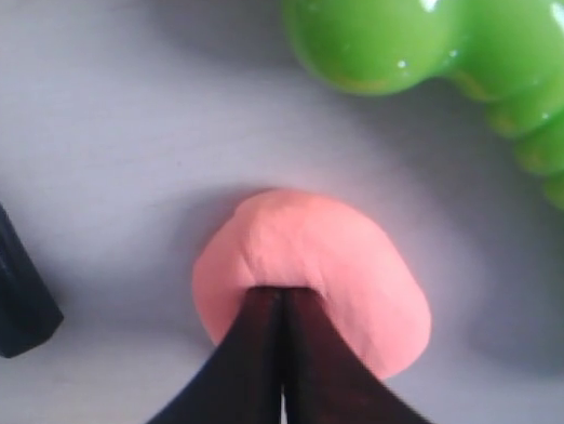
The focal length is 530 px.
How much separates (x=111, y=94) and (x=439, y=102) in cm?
7.0

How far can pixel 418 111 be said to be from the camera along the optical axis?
4.43 inches

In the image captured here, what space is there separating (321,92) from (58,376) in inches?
4.20

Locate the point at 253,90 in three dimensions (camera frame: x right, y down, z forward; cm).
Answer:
(-0.6, -2.6, 11.2)

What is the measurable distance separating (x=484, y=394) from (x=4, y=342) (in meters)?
0.12

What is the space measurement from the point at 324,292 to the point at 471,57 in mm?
57

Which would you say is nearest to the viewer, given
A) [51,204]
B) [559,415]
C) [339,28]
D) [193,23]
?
[339,28]

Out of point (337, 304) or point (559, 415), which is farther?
point (559, 415)

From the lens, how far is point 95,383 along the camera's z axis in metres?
0.15

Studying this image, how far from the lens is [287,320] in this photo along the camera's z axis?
0.327 feet

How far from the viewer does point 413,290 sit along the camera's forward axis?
0.12 metres

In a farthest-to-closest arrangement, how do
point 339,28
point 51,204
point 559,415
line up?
point 559,415 → point 51,204 → point 339,28

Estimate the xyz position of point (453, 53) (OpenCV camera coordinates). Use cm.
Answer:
(2.8, -2.5, 8.5)

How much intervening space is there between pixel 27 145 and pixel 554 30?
10.7cm

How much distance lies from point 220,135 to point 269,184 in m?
0.02

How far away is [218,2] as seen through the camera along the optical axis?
4.10 inches

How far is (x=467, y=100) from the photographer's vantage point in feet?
0.36

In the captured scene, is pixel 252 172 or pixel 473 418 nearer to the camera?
pixel 252 172

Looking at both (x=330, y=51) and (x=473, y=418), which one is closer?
(x=330, y=51)

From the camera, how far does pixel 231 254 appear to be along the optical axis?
118mm

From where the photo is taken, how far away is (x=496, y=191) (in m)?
0.12

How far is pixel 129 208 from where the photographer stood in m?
0.13

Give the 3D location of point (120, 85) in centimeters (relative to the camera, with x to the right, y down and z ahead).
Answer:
(-3.5, -2.7, 11.3)
